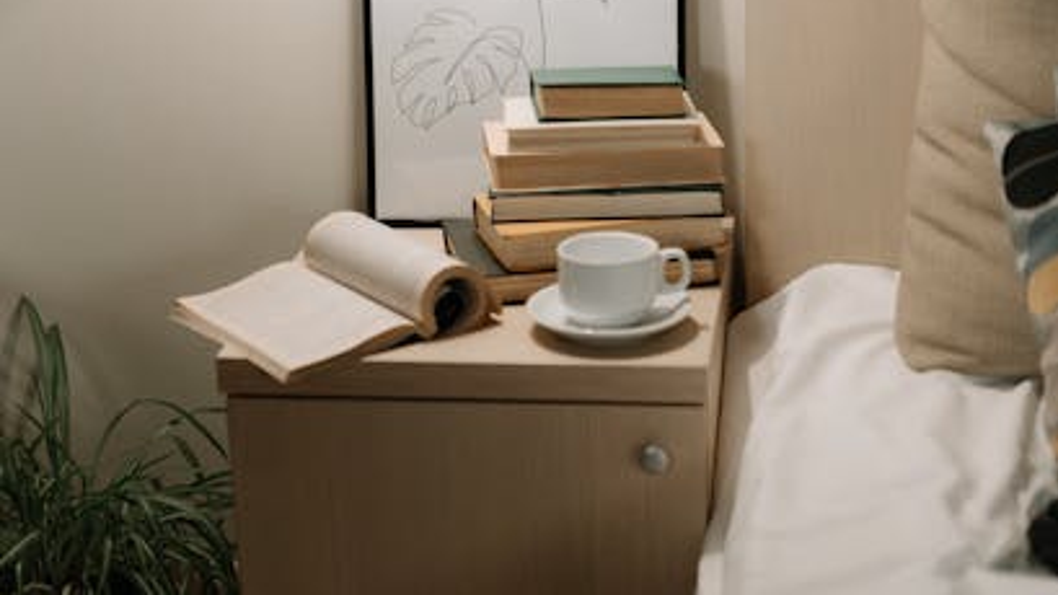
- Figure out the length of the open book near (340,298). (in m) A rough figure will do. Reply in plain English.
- I'd say 0.3m.
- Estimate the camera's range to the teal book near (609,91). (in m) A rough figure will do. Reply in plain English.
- Estimated at 2.3m.
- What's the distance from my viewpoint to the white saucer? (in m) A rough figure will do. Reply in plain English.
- Close to 2.1m.
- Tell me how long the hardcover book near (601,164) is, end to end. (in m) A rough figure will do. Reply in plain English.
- Estimated 0.2m.
